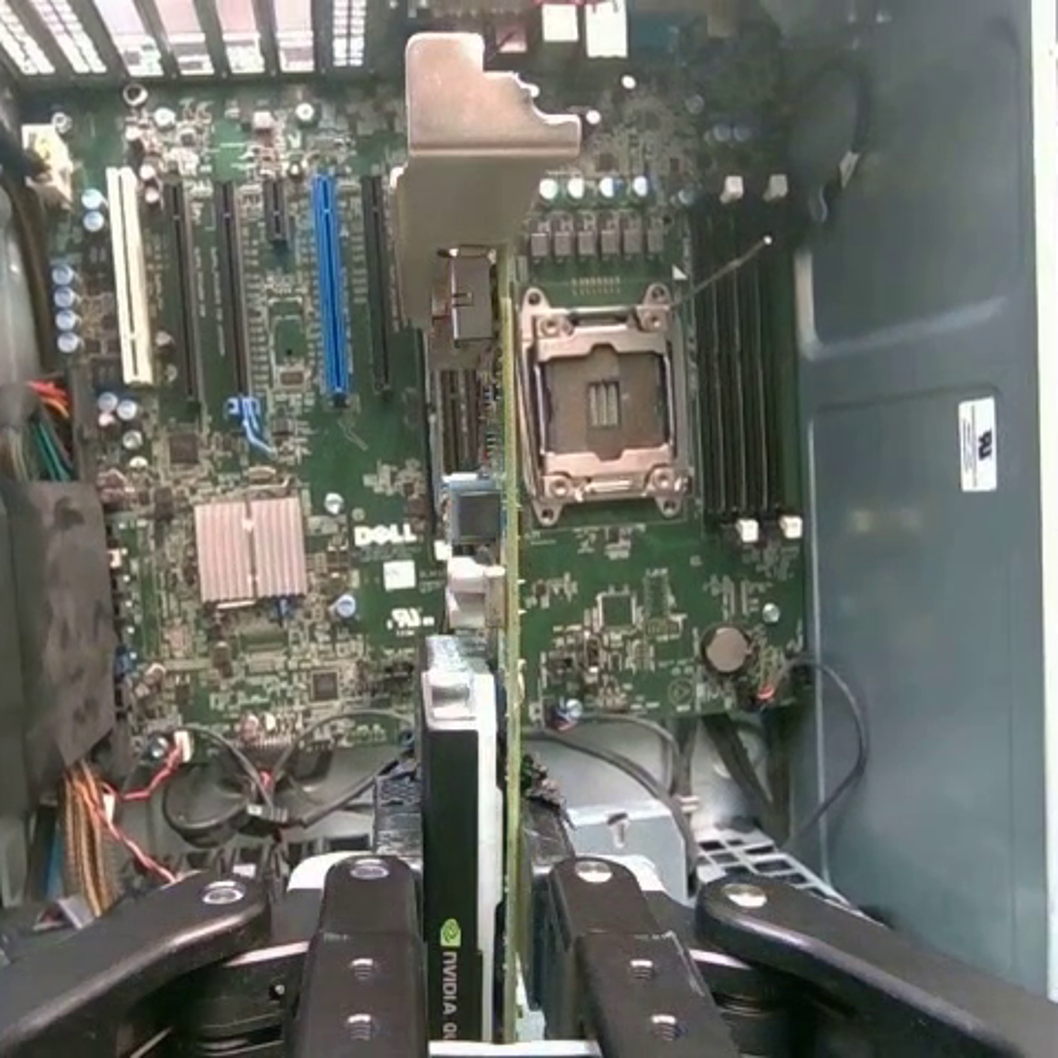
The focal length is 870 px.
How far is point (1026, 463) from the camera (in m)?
0.263
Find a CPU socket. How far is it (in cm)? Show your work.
Position in the image: (605, 391)
Edge pixels: (598, 310), (609, 501)
Span in the image = sqrt((609 - 598)^2 + (501 - 310)^2) = 191 px
True span: about 8.4 cm
Depth = focal length * true span / span in the image = 870 * 8.4 / 191 = 38.3 cm
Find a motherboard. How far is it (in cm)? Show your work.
Position in the image: (285, 457)
Edge pixels: (74, 433), (792, 361)
Span in the image = sqrt((792 - 74)^2 + (433 - 361)^2) = 722 px
True span: about 31.1 cm
Depth = focal length * true span / span in the image = 870 * 31.1 / 722 = 37.5 cm
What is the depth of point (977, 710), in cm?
29.1
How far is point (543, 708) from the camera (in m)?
0.389
